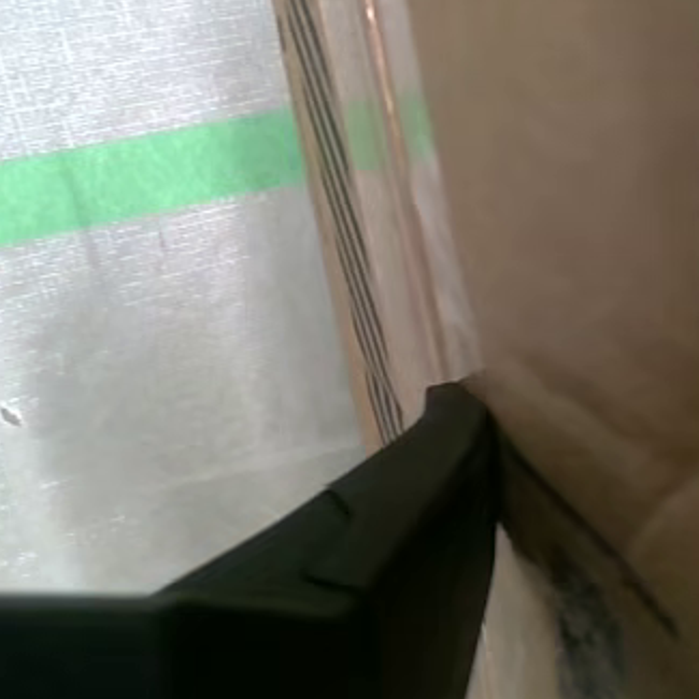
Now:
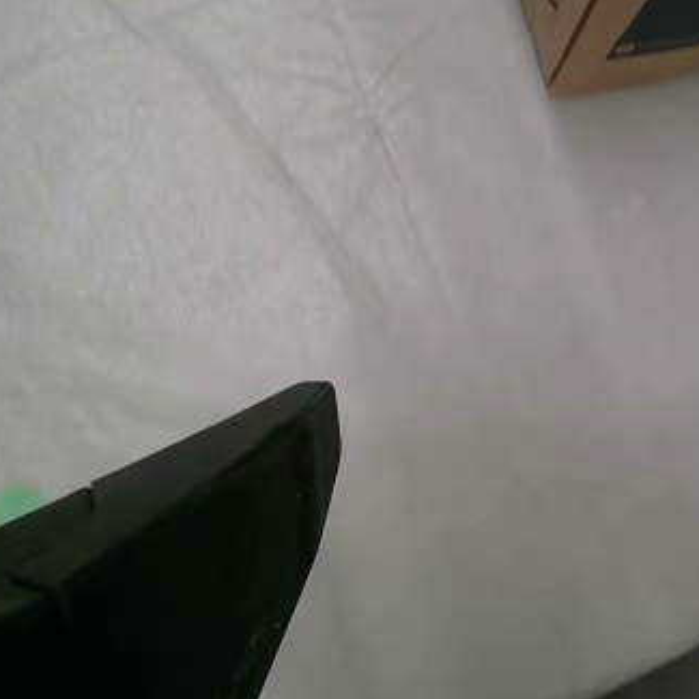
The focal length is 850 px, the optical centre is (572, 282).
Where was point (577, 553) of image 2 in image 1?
out of view
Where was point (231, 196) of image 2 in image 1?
out of view
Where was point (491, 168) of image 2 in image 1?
out of view
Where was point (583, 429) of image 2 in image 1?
out of view
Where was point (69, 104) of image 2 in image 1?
out of view
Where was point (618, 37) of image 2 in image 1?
out of view
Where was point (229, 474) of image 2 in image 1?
on the gripper
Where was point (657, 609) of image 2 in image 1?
out of view
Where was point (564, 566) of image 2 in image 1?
out of view
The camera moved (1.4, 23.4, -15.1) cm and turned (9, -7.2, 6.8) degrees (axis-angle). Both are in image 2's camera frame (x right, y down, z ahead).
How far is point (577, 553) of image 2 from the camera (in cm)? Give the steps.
In image 1: out of view, so can't triangulate
Estimated depth ~ 33.9 cm
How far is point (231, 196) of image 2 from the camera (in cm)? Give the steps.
In image 1: out of view, so can't triangulate
Estimated depth ~ 32.7 cm
